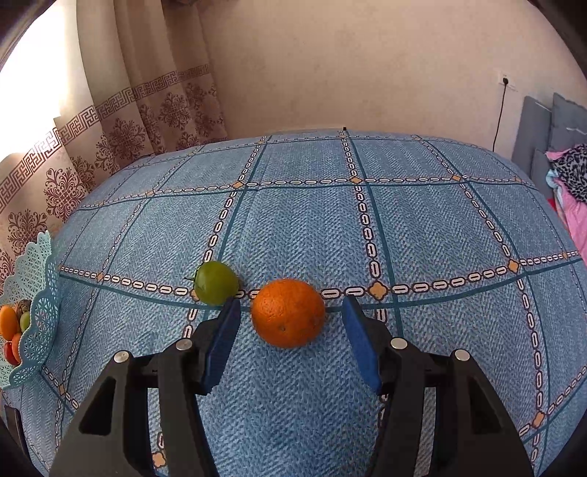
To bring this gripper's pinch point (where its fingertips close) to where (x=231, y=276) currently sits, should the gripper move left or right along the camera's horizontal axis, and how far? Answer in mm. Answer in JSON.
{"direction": "left", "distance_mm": 39}

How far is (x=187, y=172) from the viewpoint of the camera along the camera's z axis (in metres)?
0.28

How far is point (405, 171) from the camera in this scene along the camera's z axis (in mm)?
227

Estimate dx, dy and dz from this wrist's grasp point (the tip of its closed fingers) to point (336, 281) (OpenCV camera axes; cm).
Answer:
(2.9, -1.0, 1.7)

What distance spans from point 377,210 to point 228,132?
1073 millimetres

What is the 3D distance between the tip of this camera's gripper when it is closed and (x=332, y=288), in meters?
0.03

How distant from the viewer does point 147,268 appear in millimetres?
172

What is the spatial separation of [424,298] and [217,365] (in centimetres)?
12.8

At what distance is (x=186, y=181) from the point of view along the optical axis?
0.26 m

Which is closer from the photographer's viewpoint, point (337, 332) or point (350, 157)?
point (337, 332)

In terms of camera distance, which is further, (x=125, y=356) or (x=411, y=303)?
(x=411, y=303)

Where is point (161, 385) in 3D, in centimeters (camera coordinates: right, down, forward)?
(-4.1, 4.5, 5.2)

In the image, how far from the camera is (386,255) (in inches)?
6.05

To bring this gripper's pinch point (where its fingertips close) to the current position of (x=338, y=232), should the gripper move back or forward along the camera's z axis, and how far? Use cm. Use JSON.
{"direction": "forward", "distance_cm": 4.4}

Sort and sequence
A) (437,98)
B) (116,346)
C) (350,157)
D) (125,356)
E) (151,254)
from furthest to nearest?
(437,98) > (350,157) > (151,254) > (116,346) > (125,356)

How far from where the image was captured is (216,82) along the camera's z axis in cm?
82.9

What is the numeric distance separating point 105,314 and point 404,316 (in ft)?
0.77

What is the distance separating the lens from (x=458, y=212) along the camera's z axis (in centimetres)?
16.9

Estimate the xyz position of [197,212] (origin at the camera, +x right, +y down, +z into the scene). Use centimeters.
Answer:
(-9.4, -3.0, 21.3)

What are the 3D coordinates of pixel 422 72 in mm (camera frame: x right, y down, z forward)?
(594, -771, 674)

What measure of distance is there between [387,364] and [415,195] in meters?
0.18

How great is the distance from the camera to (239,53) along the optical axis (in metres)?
0.72

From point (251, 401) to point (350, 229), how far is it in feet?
0.46

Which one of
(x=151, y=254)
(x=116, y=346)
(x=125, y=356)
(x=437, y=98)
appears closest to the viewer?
(x=125, y=356)

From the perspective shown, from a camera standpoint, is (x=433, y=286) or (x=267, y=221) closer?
(x=433, y=286)

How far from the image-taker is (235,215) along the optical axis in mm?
202

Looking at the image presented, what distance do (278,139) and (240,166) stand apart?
9.6 cm
